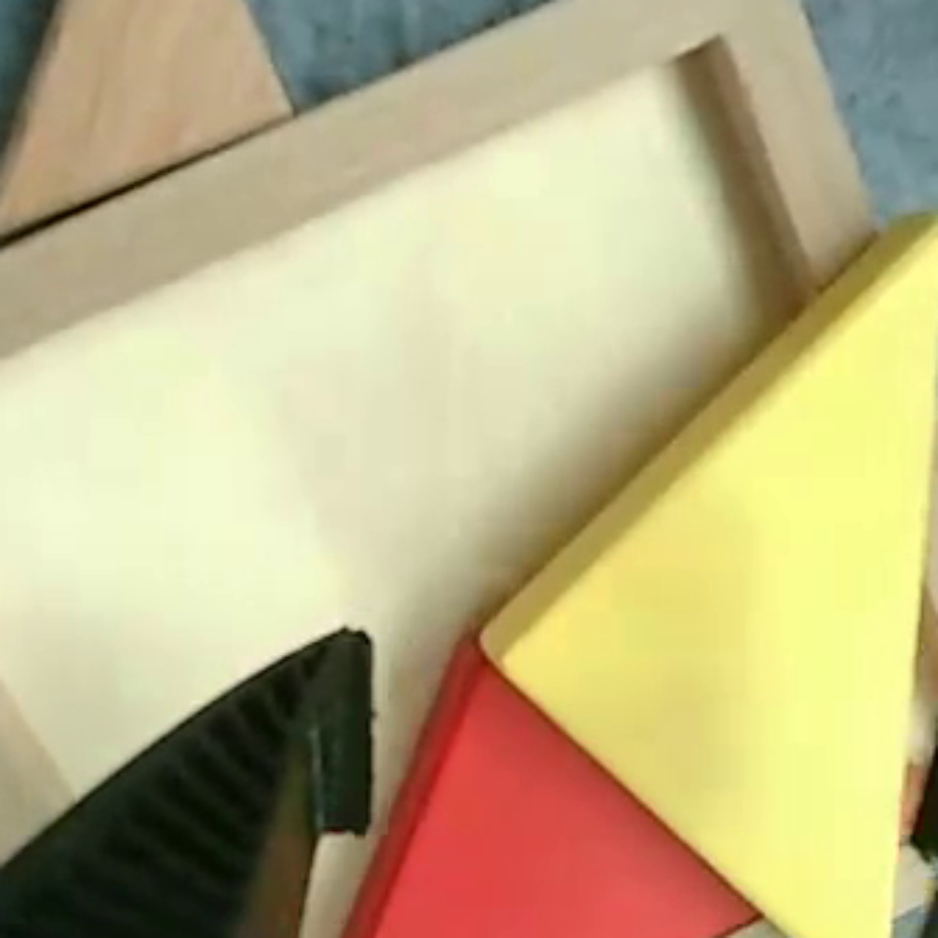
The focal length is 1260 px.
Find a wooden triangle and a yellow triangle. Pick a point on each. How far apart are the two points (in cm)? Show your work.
Wooden triangle: pixel (149, 76), depth ≈ 12.4 cm
Yellow triangle: pixel (716, 640), depth ≈ 14.3 cm
Offset in the image plane ≈ 8.3 cm
Depth offset = 14.3 - 12.4 = 1.9 cm
Total distance = √(offset in the image plane² + depth offset²) = √(8.3² + 1.9²) = 8.5 cm
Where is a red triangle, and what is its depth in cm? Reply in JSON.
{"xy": [529, 891], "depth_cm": 15.0}
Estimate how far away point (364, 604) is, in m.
0.146
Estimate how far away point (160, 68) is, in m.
0.124
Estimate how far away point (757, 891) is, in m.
0.150
